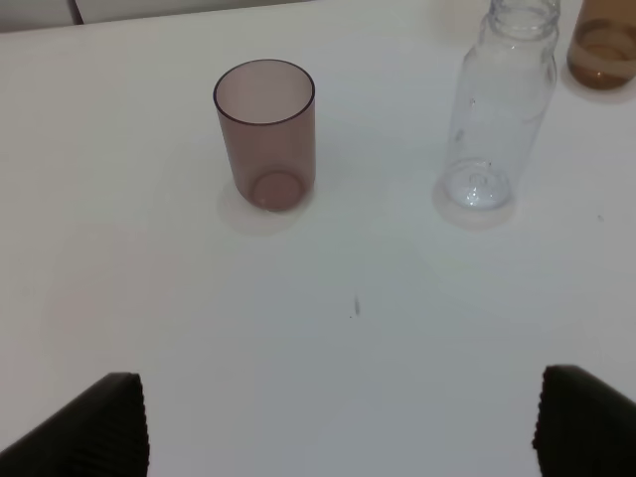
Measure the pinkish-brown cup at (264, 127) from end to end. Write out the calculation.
Physical span ≈ 10.4 cm
Edges: (264, 60), (264, 208)
Apparent span = 208 - 60 = 148 px
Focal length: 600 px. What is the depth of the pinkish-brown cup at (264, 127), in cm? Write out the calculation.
Depth = focal length · physical span / apparent span = 600 · 10.4 / 148 = 42.2 cm
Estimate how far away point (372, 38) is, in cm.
59.0
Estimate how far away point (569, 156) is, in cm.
47.2
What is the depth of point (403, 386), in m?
0.35
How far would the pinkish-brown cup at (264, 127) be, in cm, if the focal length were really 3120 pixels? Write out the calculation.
Depth = focal length · physical span / apparent span = 3120 · 10.4 / 148 = 219.2 cm
